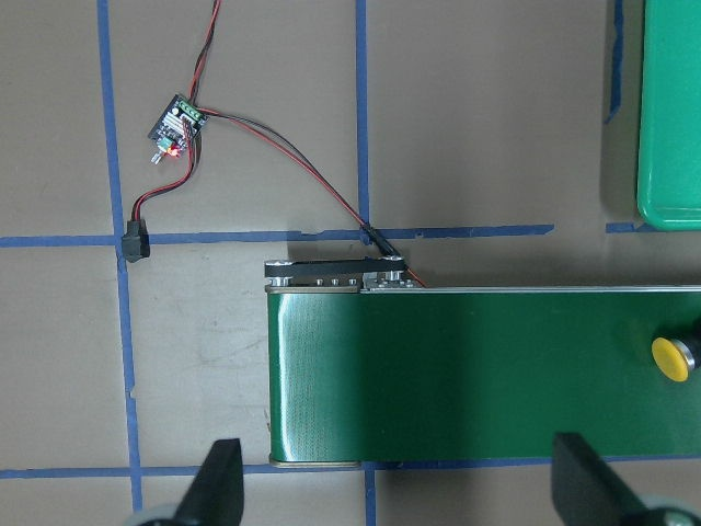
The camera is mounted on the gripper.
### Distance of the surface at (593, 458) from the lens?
12.7 centimetres

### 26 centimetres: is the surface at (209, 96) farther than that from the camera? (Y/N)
Y

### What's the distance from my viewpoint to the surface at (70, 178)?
49.0 centimetres

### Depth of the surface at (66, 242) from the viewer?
49.7 centimetres

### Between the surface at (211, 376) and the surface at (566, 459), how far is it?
43.3 centimetres

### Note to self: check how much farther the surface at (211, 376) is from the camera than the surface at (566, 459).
38.0 centimetres

